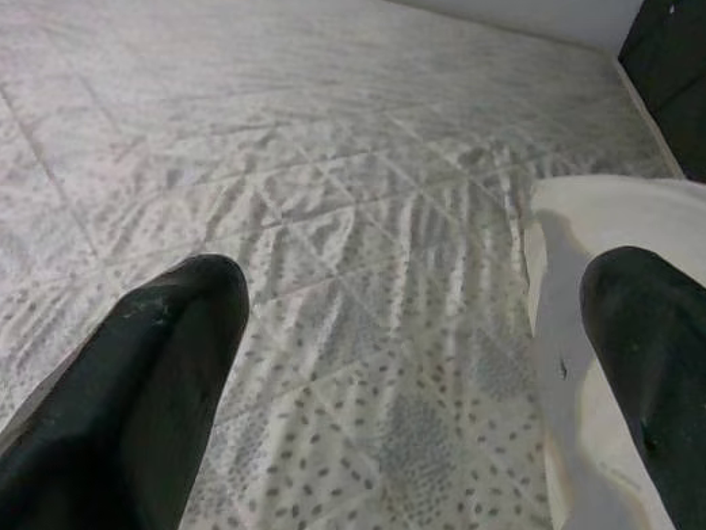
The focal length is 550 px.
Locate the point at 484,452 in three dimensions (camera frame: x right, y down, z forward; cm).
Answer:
(11.0, 15.7, 46.1)

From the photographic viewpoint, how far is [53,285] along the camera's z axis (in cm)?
50.7

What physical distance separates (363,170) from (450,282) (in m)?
0.212

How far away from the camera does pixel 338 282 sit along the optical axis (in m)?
0.569

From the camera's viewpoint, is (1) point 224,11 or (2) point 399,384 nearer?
(2) point 399,384

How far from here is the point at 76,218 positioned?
0.572 metres

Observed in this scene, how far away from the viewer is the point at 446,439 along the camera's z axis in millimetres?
462

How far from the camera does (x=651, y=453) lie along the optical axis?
8.1 centimetres

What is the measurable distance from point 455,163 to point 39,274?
52.7 cm

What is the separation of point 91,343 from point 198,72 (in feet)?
2.792

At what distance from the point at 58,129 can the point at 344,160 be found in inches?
13.70

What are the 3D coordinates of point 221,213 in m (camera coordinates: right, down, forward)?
(-0.144, -0.057, 0.616)

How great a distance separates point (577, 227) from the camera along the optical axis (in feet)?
1.785

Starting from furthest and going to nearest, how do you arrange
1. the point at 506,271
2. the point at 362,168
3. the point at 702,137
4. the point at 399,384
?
1. the point at 702,137
2. the point at 362,168
3. the point at 506,271
4. the point at 399,384

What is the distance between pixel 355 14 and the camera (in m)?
1.148

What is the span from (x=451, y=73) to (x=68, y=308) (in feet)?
2.532

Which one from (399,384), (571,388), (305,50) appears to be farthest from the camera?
(305,50)

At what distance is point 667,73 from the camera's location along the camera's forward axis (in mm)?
987

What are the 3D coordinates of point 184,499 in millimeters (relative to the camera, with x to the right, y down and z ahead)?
(-24, 34, 82)

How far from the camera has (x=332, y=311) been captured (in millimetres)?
539

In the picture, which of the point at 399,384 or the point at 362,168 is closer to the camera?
the point at 399,384

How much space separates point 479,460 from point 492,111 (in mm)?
639

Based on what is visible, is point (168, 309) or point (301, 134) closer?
point (168, 309)
